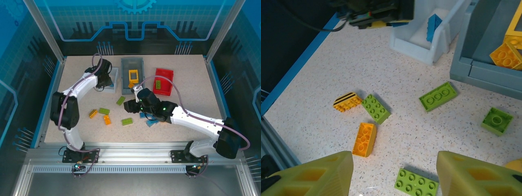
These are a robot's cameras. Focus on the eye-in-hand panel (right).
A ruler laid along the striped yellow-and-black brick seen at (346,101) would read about 0.061 m.
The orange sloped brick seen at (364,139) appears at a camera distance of 0.314 m.
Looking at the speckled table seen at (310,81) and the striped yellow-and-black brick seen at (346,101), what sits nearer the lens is the striped yellow-and-black brick.
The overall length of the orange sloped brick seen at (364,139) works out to 0.065 m.
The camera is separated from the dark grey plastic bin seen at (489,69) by 0.236 m.
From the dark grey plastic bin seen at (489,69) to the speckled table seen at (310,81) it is 0.462 m.
